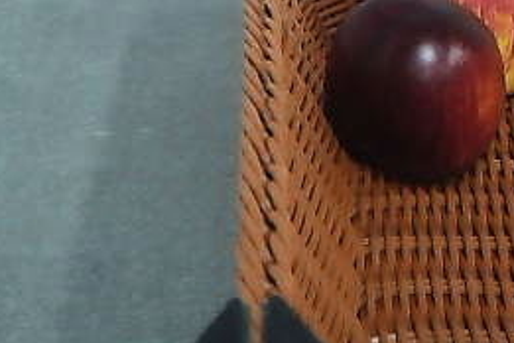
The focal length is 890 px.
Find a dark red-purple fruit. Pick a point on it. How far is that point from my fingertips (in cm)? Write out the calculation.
Where the fingertips would meet: at (264, 324), depth ~ 12.3 cm
Dark red-purple fruit: at (414, 73), depth ~ 29.4 cm
Forward = object depth - fingertip depth = 29.4 - 12.3 = 17.1 cm
Right of the fingertips ~ 5.1 cm
Down from the fingertips ~ -4.1 cm
Total distance = sqrt(forward**2 + right**2 + down**2) = sqrt(17.1**2 + 5.1**2 + (-4.1)**2) = 18.3 cm
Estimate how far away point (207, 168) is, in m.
0.347
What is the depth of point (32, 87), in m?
0.398
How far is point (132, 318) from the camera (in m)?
0.281
